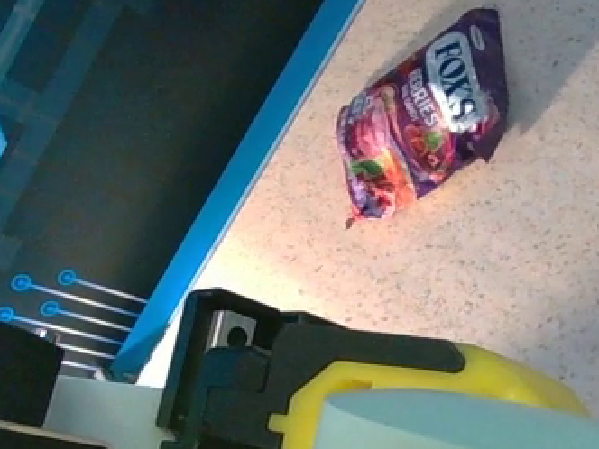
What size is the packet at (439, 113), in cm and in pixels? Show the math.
Actual size ≈ 14.7 cm
Opposite edges: (347, 183), (505, 65)
Size in pixels = √((505 − 347)² + (183 − 65)²) = 197 px
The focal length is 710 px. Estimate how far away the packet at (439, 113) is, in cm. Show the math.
Distance from the camera = focal length × actual size ÷ size in pixels = 710 × 14.7 ÷ 197 = 53.0 cm
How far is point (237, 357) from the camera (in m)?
0.149
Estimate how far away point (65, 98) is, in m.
0.608
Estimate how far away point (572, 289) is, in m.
0.451
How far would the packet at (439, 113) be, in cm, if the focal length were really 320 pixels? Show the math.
Distance from the camera = focal length × actual size ÷ size in pixels = 320 × 14.7 ÷ 197 = 23.9 cm
